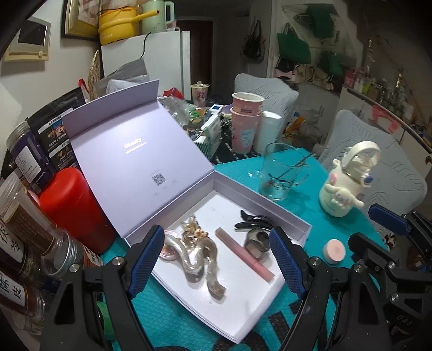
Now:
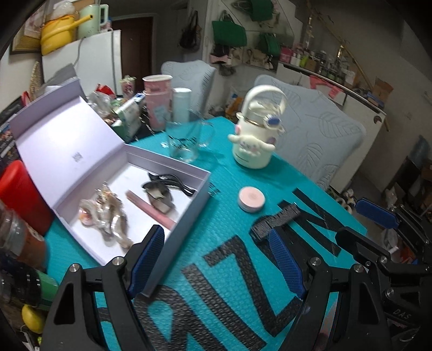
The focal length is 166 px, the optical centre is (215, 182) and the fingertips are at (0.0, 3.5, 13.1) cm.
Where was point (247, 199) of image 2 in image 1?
[332, 252]
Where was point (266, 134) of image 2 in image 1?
[358, 190]
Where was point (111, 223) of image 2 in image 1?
[204, 268]
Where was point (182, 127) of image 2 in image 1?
[282, 167]
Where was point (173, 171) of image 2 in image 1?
[269, 214]
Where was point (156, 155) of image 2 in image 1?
[251, 192]
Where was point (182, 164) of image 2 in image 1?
[279, 208]
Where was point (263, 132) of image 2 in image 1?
[356, 187]
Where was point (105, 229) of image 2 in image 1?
[194, 272]
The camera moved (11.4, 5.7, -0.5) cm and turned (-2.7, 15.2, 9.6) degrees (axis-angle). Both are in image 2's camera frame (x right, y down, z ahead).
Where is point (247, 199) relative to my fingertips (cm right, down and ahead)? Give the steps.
Same point in image 1: (332, 252)
Lens distortion: too large to triangulate
Estimated depth ≈ 30.1 cm
Right of the camera = (x - centre x) * depth / focal length = (247 - 215) * 30.1 / 166 = 5.8 cm
Down from the camera = (y - centre y) * depth / focal length = (199 - 182) * 30.1 / 166 = 3.1 cm
From the fingertips = (right, down, depth) - fingertips = (5.8, 3.1, 30.1) - (0.0, 3.5, 13.1) = (5.8, -0.4, 17.0) cm
Between the fingers? no
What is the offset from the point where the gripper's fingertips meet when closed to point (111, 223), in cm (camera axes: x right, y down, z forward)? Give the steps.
Same point in image 1: (204, 268)
Lens distortion: too large to triangulate
Estimated depth ≈ 21.9 cm
Right of the camera ≈ -16.4 cm
Down from the camera ≈ 6.4 cm
From the fingertips = (right, down, depth) - fingertips = (-16.4, 6.4, 21.9) - (0.0, 3.5, 13.1) = (-16.4, 2.9, 8.8) cm
Between the fingers? no
